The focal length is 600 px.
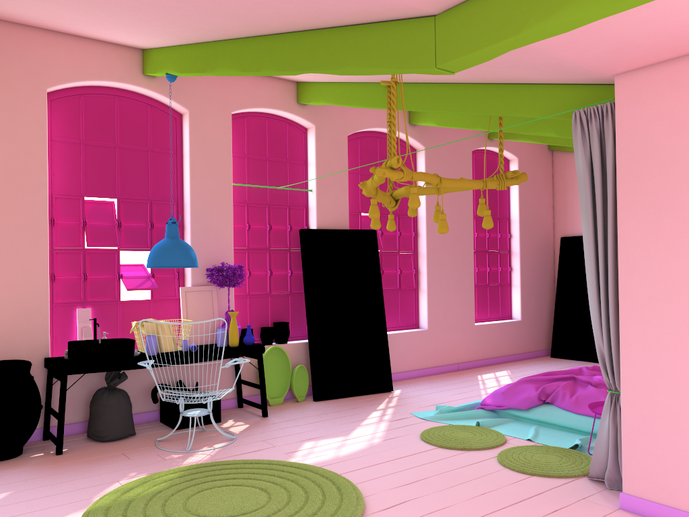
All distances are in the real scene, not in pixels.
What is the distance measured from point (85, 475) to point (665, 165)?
16.0 ft

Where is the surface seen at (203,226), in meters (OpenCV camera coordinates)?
(-1.66, -0.46, 7.03)

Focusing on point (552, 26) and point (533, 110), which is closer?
point (552, 26)

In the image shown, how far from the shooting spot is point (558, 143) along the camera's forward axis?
9070 mm

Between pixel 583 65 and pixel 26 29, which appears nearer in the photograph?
pixel 583 65

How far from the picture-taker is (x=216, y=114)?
281 inches

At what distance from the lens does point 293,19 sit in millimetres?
3716

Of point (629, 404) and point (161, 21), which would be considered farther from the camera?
point (161, 21)

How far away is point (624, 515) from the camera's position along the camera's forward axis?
154 inches

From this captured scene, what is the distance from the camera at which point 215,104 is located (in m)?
7.14

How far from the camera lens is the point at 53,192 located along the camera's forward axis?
6.25 meters

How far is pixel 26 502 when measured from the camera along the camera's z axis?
4304 millimetres

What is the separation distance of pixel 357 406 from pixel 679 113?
15.6 feet

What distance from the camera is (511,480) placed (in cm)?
460

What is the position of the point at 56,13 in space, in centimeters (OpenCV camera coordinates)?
(-235, -205, 486)

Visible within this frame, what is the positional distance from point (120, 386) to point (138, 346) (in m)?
0.48

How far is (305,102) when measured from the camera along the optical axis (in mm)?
7687

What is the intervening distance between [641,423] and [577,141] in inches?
79.8

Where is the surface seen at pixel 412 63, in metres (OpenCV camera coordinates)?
(0.36, -1.08, 3.18)

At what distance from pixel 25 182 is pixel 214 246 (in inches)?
82.7

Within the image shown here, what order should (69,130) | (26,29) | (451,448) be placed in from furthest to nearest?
1. (69,130)
2. (26,29)
3. (451,448)

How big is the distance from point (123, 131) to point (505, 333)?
22.8 feet

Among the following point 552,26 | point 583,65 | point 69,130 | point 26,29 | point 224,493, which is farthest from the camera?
point 69,130
